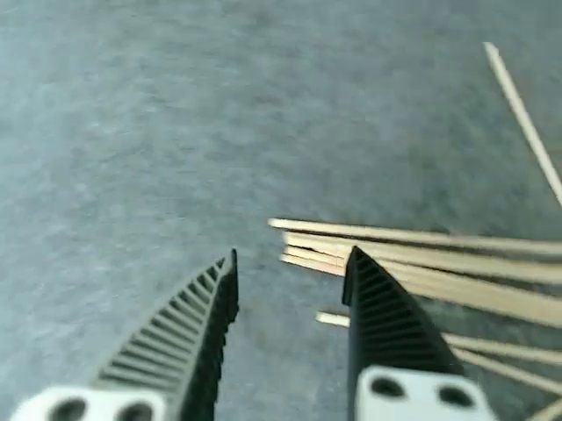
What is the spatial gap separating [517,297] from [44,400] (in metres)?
0.24

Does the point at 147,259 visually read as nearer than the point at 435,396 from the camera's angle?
No

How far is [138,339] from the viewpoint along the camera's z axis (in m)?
0.09

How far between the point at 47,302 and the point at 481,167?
28.1 centimetres

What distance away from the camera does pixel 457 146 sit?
23.2 cm

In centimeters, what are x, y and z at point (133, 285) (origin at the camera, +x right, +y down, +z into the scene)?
(-8.9, 5.0, 25.7)

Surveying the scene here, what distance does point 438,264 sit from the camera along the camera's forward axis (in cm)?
23.3

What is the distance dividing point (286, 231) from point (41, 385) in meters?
0.19

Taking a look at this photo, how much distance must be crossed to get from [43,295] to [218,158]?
145 millimetres

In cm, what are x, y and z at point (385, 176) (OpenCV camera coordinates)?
(6.6, -1.8, 23.5)

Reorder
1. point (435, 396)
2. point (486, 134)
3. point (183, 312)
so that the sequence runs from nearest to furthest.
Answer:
point (435, 396) < point (183, 312) < point (486, 134)

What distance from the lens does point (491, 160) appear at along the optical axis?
23.1 cm

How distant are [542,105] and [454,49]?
6.0 cm

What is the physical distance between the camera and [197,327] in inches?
3.78

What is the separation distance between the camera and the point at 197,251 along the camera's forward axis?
25.2 centimetres

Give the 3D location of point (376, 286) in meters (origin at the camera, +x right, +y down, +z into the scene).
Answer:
(0.028, 0.022, 0.110)

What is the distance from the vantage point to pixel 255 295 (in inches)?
9.73

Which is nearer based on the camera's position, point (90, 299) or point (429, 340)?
point (429, 340)

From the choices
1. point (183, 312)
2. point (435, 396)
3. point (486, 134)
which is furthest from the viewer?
point (486, 134)

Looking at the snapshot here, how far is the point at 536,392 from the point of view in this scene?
0.23 m

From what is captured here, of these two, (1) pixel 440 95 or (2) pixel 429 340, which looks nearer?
(2) pixel 429 340

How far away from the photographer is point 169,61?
0.24 meters

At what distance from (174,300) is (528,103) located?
233 mm
